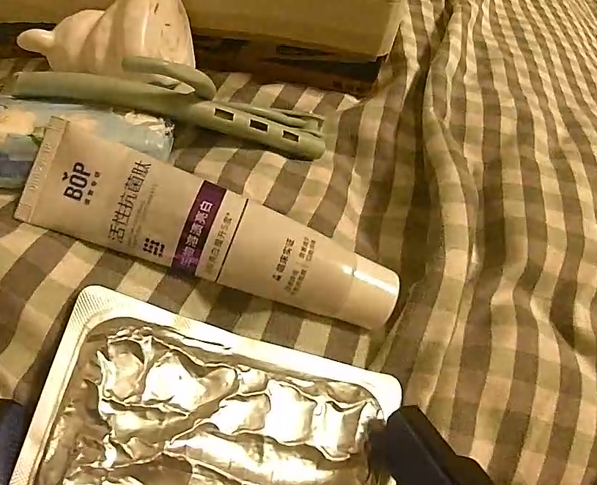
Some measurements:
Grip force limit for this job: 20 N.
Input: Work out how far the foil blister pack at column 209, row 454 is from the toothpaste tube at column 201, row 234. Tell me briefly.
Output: Best guess: 5.8 cm.
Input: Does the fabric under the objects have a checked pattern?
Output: Yes, it does.
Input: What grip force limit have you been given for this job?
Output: My grip force limit for this job is 20 N.
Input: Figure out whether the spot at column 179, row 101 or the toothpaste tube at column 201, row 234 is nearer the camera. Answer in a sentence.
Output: The toothpaste tube is nearer.
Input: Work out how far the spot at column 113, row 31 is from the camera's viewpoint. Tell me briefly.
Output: 14.8 cm.
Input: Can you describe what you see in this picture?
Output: A white BOP tube, a green clip, a silver foil pack and a few other items lie on checked fabric, with a box at the back and a dark gripper finger at the lower edge.
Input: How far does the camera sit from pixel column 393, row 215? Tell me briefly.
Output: 17.2 cm or so.
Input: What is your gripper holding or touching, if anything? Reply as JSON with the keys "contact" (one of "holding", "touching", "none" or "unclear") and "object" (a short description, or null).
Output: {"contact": "touching", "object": "silver foil pack with a pale rim"}
